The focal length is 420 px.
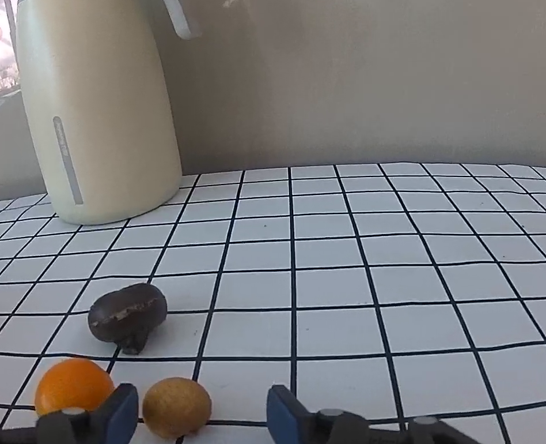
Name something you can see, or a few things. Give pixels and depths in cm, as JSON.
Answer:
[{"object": "tan round fruit", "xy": [177, 407], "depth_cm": 14.9}]

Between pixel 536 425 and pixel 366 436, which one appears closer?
pixel 366 436

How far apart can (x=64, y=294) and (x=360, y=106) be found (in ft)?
1.10

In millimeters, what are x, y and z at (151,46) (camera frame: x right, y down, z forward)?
(-97, -153, 337)

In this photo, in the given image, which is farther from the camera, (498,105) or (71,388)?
(498,105)

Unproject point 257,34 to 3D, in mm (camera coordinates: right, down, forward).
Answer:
(-10, -192, 410)

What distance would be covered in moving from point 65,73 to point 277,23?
8.41 inches

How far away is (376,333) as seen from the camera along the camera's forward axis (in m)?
0.21

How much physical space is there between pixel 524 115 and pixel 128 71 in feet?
1.36

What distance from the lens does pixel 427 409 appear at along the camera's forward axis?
0.16 metres

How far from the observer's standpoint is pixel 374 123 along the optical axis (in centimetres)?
44.3

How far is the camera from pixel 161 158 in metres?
0.36

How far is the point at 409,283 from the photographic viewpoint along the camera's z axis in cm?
24.6

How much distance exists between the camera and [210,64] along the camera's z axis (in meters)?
0.42

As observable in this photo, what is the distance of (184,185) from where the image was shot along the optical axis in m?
0.42

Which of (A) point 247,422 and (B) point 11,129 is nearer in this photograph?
(A) point 247,422

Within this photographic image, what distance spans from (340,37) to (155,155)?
22.2 cm

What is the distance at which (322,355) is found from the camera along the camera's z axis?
0.20 meters
